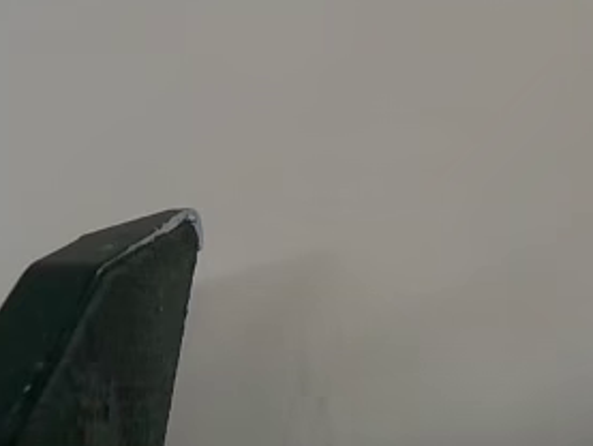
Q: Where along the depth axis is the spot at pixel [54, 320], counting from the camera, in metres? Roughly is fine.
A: That's 0.07 m.
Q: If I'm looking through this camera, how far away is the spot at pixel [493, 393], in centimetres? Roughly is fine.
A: Around 12 cm.
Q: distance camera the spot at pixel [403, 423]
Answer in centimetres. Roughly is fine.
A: Depth: 12 cm.
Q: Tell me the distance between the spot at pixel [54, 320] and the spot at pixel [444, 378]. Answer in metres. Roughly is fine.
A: Looks like 0.07 m.
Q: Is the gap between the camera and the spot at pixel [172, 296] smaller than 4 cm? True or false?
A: False.
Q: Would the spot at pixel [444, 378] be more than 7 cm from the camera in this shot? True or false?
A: True.
